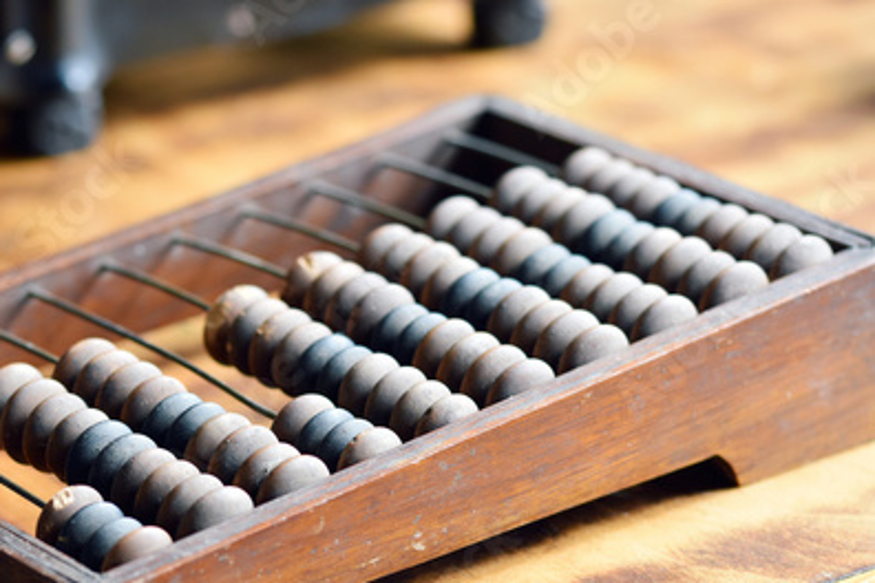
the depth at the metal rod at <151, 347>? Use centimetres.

~81.2 cm.

